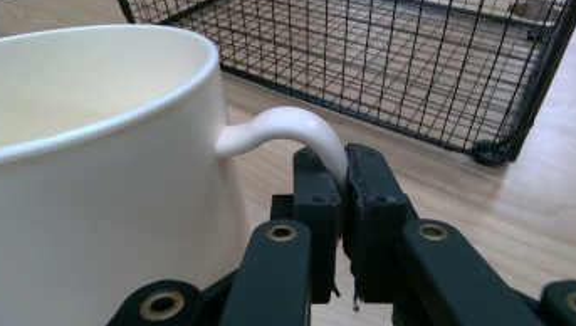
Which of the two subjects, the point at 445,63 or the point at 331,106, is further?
the point at 445,63

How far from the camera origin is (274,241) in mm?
68

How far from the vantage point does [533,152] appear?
21.2 cm

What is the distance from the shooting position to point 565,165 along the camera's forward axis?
0.665 feet

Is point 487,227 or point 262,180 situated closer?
point 487,227

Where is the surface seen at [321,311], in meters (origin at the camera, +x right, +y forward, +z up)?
(0.014, 0.156, -0.063)

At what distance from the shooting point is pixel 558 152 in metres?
0.211

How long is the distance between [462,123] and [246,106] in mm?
148

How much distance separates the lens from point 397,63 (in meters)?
0.290

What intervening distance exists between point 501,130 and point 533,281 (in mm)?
102

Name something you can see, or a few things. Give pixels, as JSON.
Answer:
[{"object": "mug", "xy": [76, 170]}]

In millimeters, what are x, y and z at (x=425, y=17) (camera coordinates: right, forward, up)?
(135, 347, 143)

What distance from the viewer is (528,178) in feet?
0.650

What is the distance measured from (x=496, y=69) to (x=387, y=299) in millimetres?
265

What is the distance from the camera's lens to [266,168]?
218mm

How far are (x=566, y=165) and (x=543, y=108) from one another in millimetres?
56

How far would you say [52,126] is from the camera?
12.8cm

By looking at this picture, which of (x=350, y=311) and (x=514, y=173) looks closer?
(x=350, y=311)
